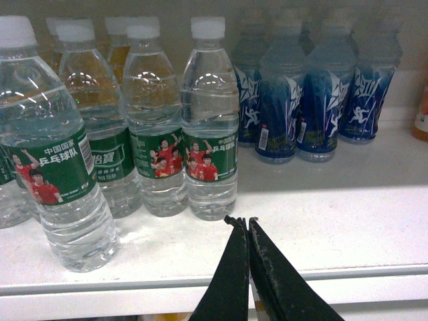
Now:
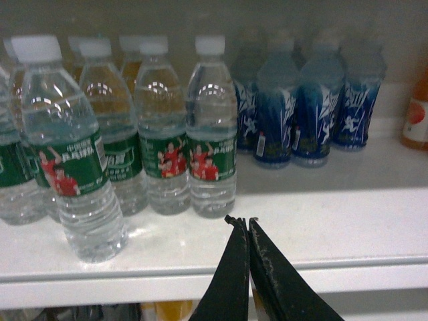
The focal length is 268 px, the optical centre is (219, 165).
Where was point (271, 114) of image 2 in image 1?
[275, 105]
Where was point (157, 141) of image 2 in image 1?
[149, 138]
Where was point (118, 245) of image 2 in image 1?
[110, 251]
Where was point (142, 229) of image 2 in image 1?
[135, 232]
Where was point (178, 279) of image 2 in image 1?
[174, 290]
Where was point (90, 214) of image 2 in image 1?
[75, 222]
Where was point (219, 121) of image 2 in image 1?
[219, 115]
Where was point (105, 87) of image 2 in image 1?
[88, 76]
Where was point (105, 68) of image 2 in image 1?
[89, 55]
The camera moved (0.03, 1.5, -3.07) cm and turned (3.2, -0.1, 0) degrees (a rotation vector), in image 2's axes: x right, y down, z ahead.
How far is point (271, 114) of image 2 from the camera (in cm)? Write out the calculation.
In image 1: (275, 105)
Lens distortion: small
Corrected for the turn = (275, 105) rotated by (-3.2, 0.1, 0) degrees = (275, 121)
Parallax in y = 121 − 114 = 7 px, too small to triangulate
Depth ≈ 43.2 cm
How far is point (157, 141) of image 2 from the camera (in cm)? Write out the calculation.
In image 1: (149, 138)
Lens distortion: small
Corrected for the turn = (149, 138) rotated by (-3.2, 0.1, 0) degrees = (150, 153)
Parallax in y = 153 − 141 = 12 px
Pixels from centre = 153 − 165 = -12 px
Depth = (focal length × move down − pixels from centre × move ahead) / parallax = (268 × 1.5 − (-12) × (-3.07)) / 12 = (402 − 36.84) / 12 = 365.16 / 12 = 30.4 cm
